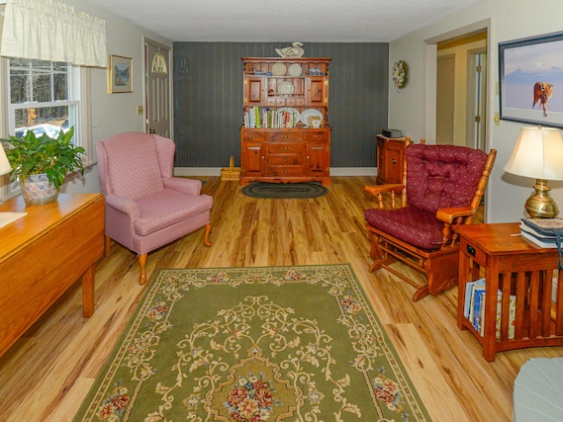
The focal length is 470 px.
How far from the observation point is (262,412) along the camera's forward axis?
200 cm

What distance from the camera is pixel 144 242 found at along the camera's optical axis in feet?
11.3

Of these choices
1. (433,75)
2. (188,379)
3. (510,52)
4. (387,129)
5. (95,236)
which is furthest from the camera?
(387,129)

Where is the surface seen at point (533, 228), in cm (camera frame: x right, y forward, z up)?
(128, 241, -9)

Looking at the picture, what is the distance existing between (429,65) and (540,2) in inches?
104

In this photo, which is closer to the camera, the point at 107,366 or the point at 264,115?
the point at 107,366

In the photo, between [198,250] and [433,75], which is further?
[433,75]

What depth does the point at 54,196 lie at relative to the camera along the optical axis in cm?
274

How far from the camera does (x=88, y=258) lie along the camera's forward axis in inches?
108

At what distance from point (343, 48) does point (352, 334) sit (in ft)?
19.2

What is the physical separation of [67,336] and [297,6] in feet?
11.3

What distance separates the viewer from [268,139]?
23.2 feet

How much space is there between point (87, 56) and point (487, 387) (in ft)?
12.4

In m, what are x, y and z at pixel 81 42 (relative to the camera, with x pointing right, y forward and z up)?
(-1.62, 3.84, 1.38)

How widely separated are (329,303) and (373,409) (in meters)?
1.08

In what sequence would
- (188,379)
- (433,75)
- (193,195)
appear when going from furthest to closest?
(433,75) > (193,195) > (188,379)

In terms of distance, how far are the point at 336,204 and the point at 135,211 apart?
3026 millimetres

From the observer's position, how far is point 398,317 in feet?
9.52

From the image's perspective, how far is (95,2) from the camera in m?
4.14

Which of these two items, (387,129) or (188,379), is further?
(387,129)

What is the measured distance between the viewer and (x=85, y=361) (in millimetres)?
2395

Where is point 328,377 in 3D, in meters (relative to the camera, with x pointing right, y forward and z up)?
(0.22, 2.25, -0.79)

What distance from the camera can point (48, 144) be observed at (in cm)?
269
